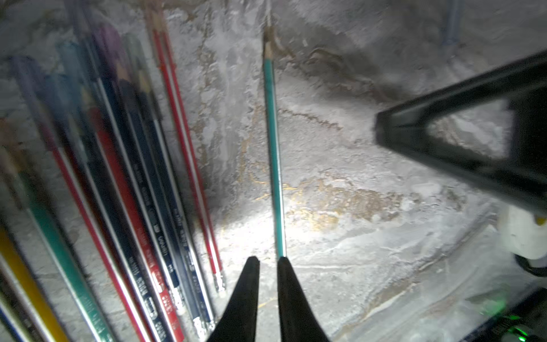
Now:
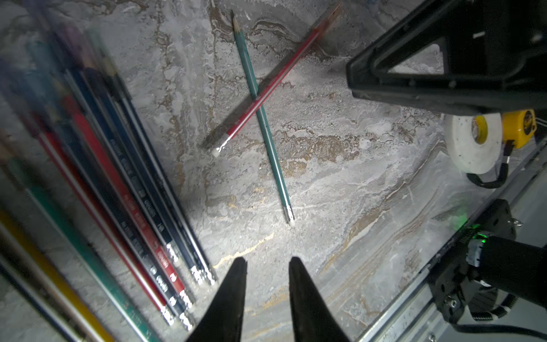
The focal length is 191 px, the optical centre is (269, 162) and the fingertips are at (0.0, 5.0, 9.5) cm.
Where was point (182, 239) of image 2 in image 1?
[191, 285]
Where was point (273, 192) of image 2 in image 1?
[295, 246]
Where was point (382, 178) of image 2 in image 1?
[419, 246]
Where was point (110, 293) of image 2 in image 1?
[96, 332]
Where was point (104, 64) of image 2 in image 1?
[139, 77]
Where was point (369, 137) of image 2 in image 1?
[414, 198]
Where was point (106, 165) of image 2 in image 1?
[124, 191]
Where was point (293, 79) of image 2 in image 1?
[341, 120]
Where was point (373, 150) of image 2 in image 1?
[415, 214]
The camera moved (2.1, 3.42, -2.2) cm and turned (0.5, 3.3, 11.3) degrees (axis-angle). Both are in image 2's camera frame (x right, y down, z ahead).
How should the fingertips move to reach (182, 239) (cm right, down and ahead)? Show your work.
Same point in image 1: (191, 285)
Lens distortion: small
With the camera's turn undone = (191, 285) rotated by (-0.5, -3.3, -11.3) degrees = (204, 304)
Parallax in y = 304 - 239 = 65 px
Pixels from centre = 304 - 162 = 142 px
Depth = (focal length × move down - pixels from centre × move ahead) / parallax = (191 × 3.42 - 142 × (-2.2)) / 65 = (653.22 - (-312.4)) / 65 = 965.62 / 65 = 14.9 cm
Right of the camera ≈ -6.7 cm
Down from the camera ≈ 5.6 cm
Offset = (right, down, depth) - fingertips = (-6.7, 5.6, 14.9) - (0.0, 5.0, 9.5) = (-6.7, 0.6, 5.4) cm
Would closing now pinch that exact spot? no
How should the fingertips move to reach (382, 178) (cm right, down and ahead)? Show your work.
Same point in image 1: (419, 246)
Lens distortion: small, but non-square pixels can throw off triangulation
Estimated depth ≈ 22.6 cm
Right of the camera = (x - centre x) × depth / focal length = (382 - 269) × 22.6 / 191 = 13.4 cm
Down from the camera = (y - centre y) × depth / focal length = (178 - 162) × 22.6 / 191 = 1.9 cm
Offset = (right, down, depth) - fingertips = (13.4, 1.9, 22.6) - (0.0, 5.0, 9.5) = (13.4, -3.1, 13.1) cm
Would closing now pinch that exact spot? no
